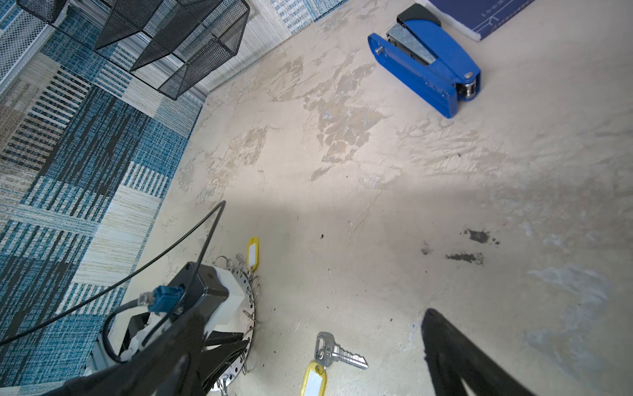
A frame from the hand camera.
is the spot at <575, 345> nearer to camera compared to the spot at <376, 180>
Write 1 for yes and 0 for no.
1
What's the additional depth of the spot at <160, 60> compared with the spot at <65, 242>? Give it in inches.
4.8 inches
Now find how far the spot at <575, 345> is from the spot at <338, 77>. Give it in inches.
13.8 inches
